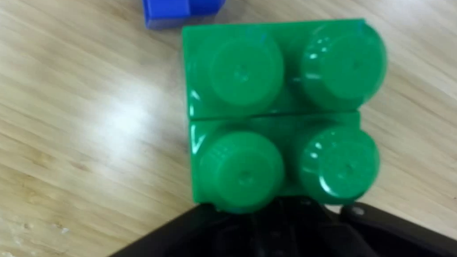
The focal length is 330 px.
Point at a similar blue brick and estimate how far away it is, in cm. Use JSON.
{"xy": [173, 3], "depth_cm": 14.1}
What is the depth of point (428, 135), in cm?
20.5
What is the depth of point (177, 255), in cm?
9.6
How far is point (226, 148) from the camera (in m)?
0.107
